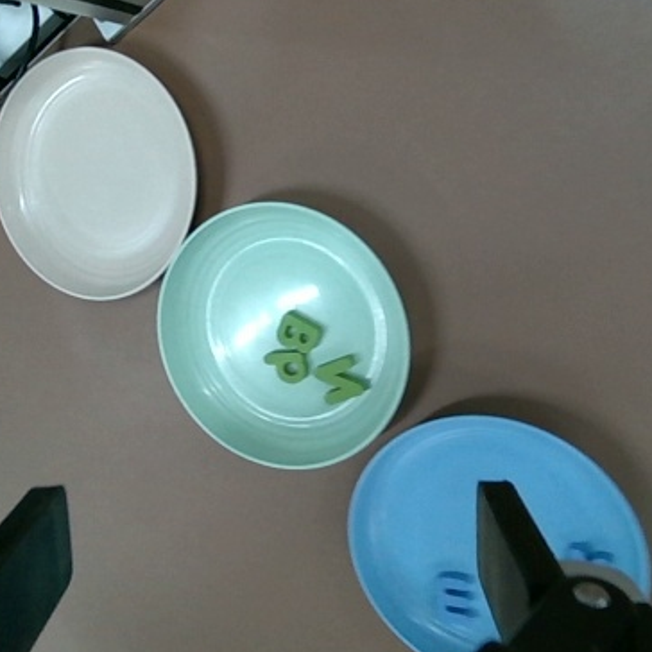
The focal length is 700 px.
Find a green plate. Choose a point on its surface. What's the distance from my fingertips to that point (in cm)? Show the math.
Where the fingertips would meet: pixel (275, 493), depth: about 16.4 cm
Green plate: pixel (283, 326), depth: about 51.4 cm
Ahead = object depth - fingertip depth = 51.4 - 16.4 = 35.0 cm
Right of the fingertips: about -1.6 cm
Down from the fingertips: about 0.4 cm
Total distance = sqrt(ahead^2 + right^2 + down^2) = sqrt(35.0^2 + (-1.6)^2 + 0.4^2) = 35.0 cm
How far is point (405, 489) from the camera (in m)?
0.500
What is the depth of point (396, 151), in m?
0.477
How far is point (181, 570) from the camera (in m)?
0.597
